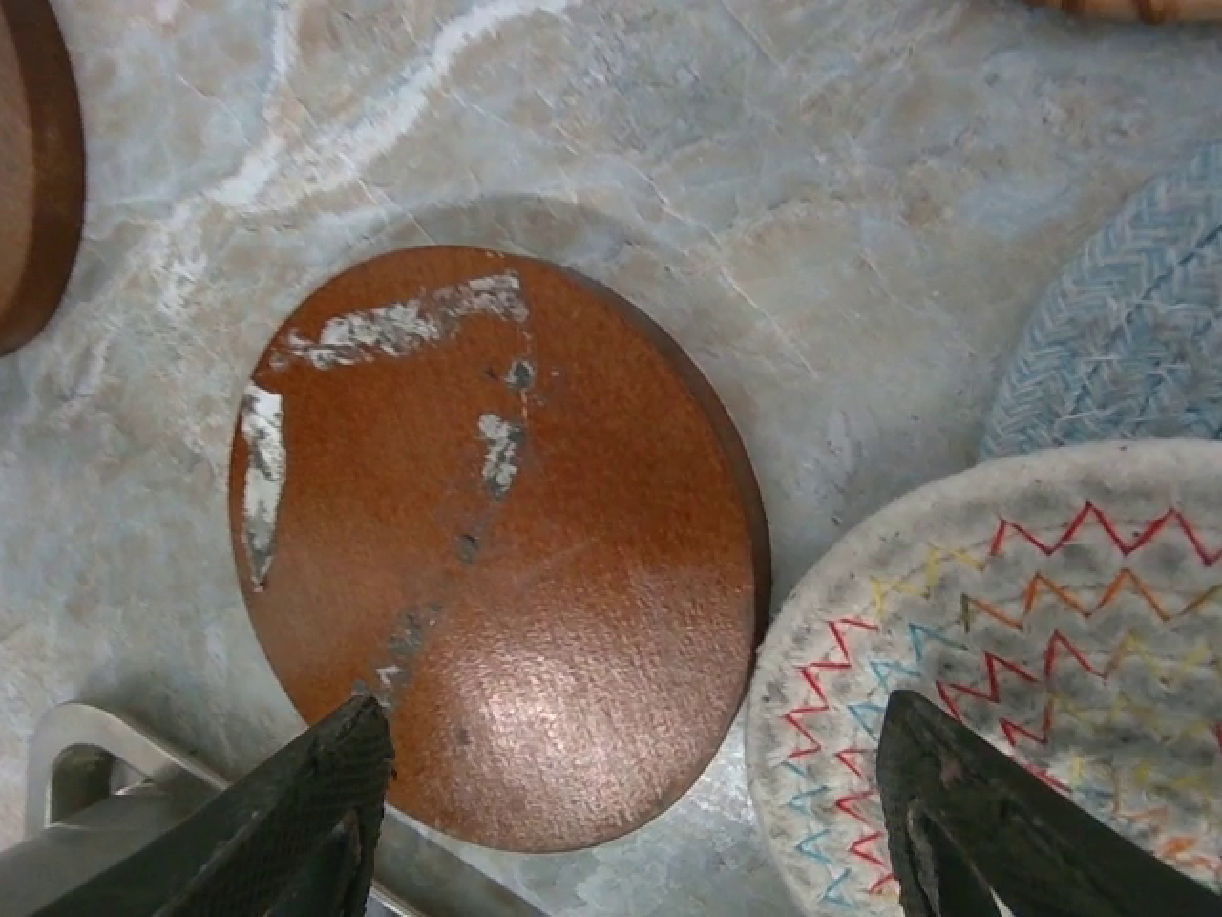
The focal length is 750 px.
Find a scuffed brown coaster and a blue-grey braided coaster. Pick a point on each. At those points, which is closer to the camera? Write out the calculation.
Scuffed brown coaster: pixel (499, 554), depth ≈ 12.7 cm
Blue-grey braided coaster: pixel (1127, 344), depth ≈ 9.0 cm
Compare the depths: 9.0 < 12.7
Closer to the camera: blue-grey braided coaster
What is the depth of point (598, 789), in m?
0.128
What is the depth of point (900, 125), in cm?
10.1
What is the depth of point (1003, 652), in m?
0.096
